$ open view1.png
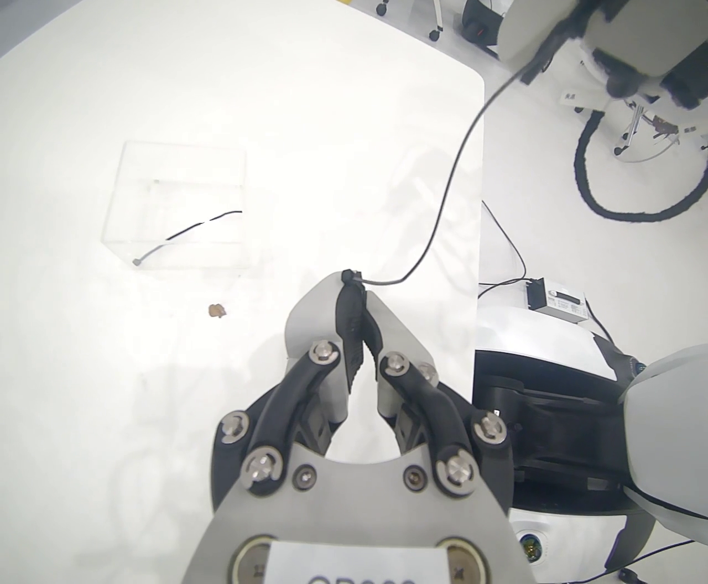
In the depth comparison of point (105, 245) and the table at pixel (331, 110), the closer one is point (105, 245).
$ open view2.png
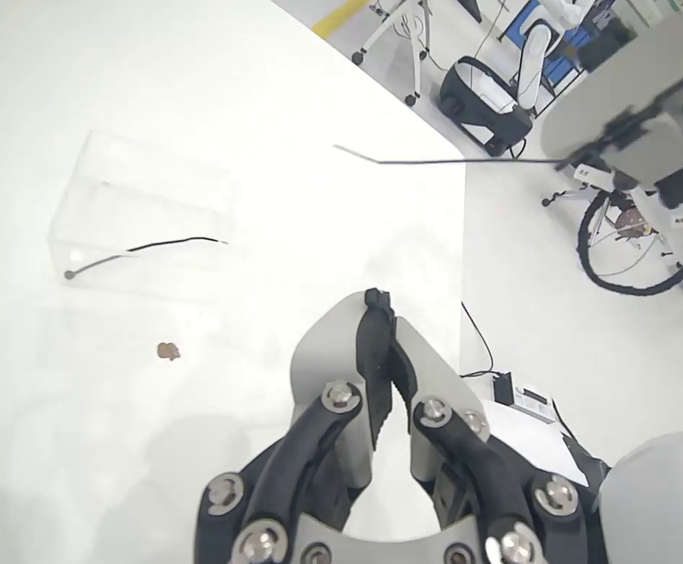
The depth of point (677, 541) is 24.1 centimeters.
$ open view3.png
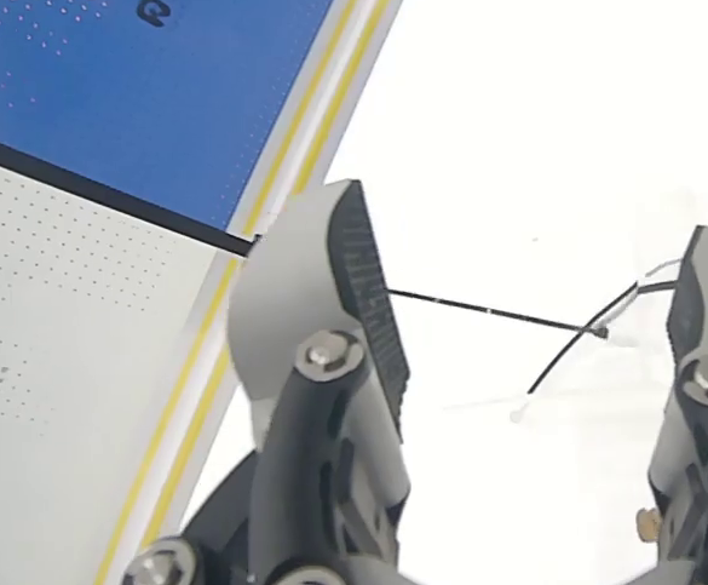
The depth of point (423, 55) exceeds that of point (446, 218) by 9.0 centimeters.
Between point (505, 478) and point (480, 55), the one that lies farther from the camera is point (480, 55).
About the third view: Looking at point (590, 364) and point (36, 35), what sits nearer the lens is point (590, 364).
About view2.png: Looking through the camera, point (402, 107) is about 61.4 centimeters away.
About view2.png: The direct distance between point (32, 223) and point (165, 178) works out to 9.6 centimeters.
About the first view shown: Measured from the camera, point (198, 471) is 17.5 centimeters away.
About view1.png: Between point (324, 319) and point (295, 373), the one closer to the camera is point (295, 373).
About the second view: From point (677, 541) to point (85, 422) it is 48.4 centimeters.
